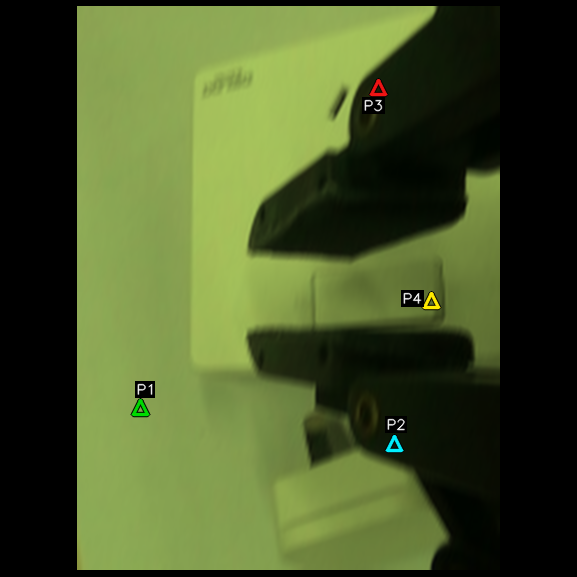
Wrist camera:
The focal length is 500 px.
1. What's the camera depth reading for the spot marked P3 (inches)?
2.8 inches
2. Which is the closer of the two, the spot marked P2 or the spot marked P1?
the spot marked P2
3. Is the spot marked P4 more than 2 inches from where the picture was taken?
yes
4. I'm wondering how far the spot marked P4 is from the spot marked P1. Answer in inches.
3.9 inches
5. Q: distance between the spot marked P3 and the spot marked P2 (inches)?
1.9 inches
